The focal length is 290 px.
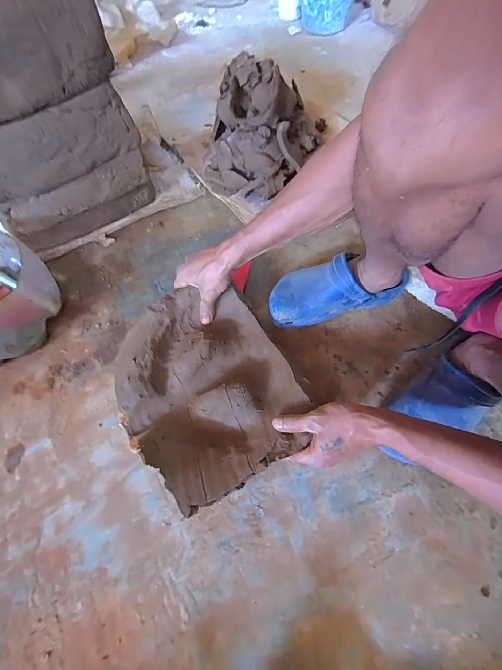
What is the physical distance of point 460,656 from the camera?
334 millimetres

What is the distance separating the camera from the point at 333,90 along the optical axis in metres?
0.857

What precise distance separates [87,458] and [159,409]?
13.6 centimetres

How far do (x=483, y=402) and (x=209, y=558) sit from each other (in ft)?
1.391

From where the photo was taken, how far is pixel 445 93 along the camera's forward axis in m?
0.120

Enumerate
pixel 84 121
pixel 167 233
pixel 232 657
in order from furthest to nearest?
pixel 167 233, pixel 84 121, pixel 232 657

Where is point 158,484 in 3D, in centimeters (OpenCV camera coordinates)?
(-14.0, 22.5, 43.2)

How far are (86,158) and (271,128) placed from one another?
37.9cm

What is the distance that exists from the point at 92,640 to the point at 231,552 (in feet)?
0.634

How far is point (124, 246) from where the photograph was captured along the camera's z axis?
64.3cm

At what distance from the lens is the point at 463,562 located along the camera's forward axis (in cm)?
37.4

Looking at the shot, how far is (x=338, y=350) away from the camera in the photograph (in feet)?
1.687

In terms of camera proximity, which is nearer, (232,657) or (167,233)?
(232,657)

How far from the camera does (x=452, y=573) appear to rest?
1.210 feet

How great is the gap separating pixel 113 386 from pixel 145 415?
107mm

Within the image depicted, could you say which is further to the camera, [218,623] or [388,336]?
[388,336]

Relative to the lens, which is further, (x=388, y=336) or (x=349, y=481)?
(x=388, y=336)

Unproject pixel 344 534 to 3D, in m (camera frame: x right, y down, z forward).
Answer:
(0.129, 0.275, 0.395)

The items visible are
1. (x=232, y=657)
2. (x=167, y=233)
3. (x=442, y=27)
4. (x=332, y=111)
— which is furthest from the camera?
(x=332, y=111)

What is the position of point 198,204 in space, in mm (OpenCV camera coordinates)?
(-125, -311, 685)

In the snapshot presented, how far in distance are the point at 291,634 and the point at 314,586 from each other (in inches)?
2.18

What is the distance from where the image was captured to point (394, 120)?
0.464 feet

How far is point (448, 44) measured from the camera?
117 millimetres
